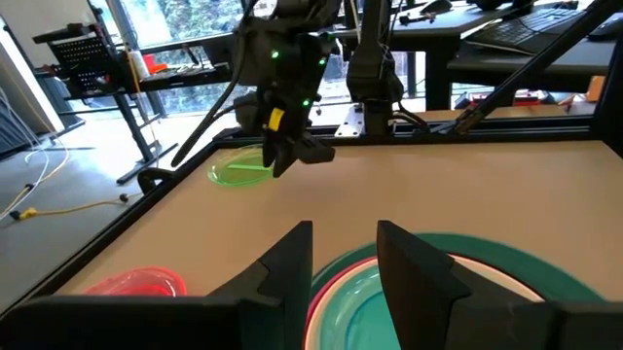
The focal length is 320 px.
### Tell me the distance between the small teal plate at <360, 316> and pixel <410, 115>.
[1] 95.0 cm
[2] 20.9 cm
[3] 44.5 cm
3

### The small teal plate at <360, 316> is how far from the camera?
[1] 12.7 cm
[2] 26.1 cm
2

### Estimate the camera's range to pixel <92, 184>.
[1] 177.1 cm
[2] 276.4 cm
2

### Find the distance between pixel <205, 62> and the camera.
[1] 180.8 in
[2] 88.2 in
2

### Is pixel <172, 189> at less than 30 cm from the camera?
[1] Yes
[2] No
2

